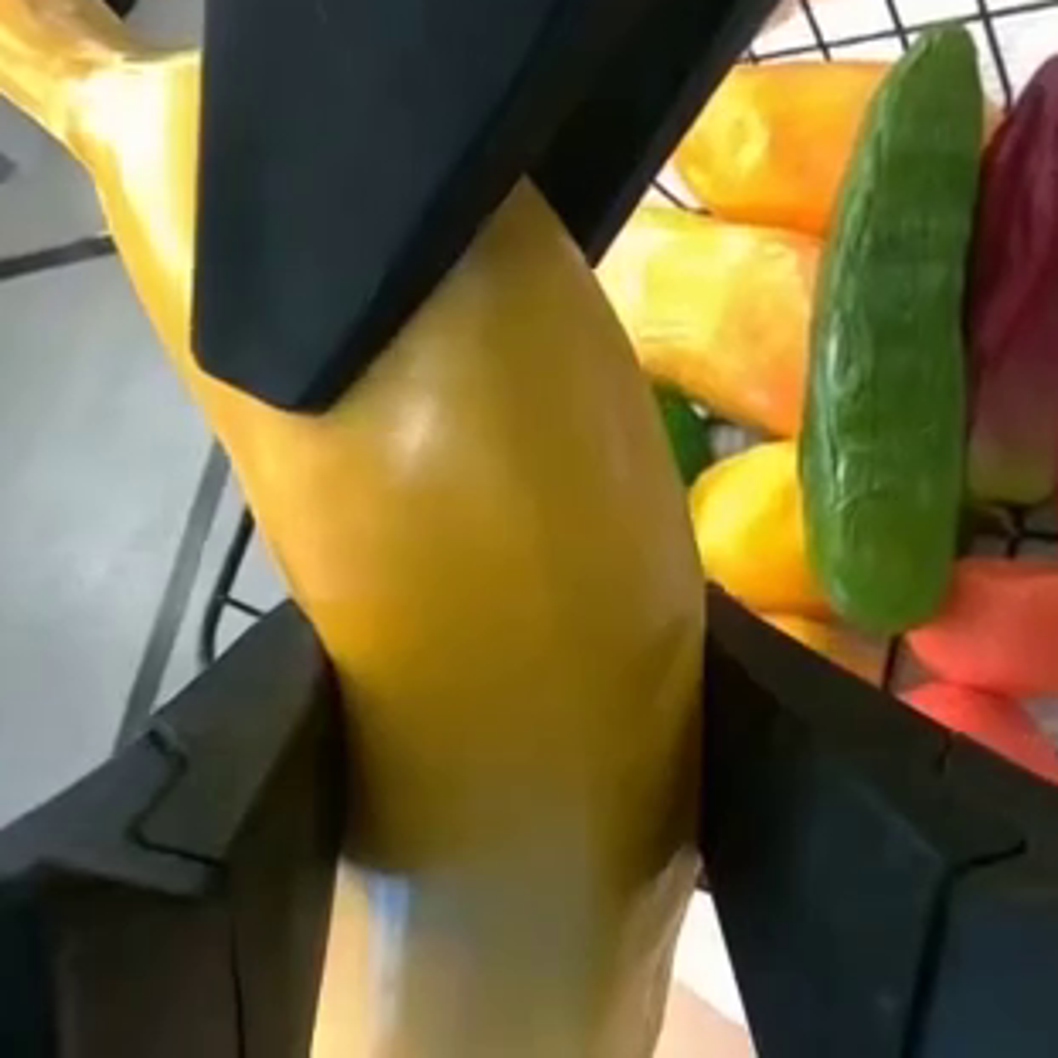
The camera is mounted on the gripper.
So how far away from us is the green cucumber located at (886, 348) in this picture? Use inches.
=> Roughly 11in
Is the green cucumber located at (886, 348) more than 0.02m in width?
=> Yes
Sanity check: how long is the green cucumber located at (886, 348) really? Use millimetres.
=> Roughly 154mm
